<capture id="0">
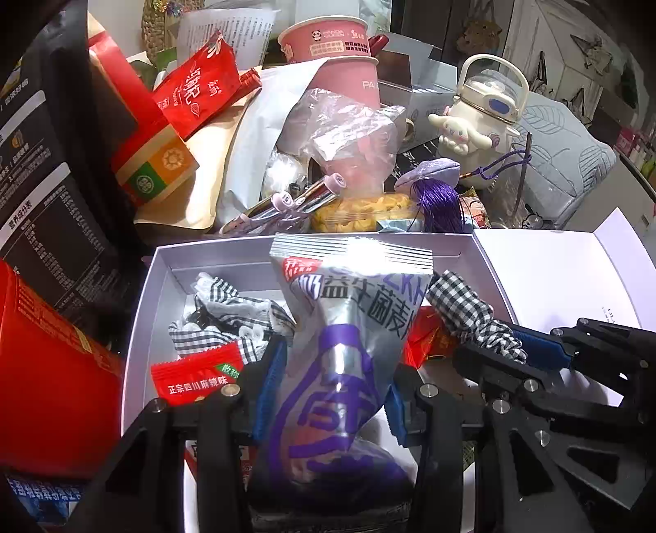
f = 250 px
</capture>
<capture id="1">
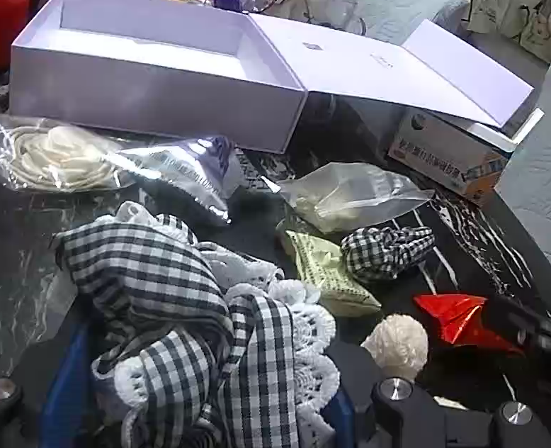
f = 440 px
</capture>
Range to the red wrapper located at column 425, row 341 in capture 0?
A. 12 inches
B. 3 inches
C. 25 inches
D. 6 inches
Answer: D. 6 inches
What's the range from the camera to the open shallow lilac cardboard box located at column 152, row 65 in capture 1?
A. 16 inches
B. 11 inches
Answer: B. 11 inches
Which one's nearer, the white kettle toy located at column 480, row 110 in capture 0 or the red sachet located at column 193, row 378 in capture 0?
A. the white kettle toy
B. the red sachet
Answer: B. the red sachet
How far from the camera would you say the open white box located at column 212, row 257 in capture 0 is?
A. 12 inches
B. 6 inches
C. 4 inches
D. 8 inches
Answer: B. 6 inches
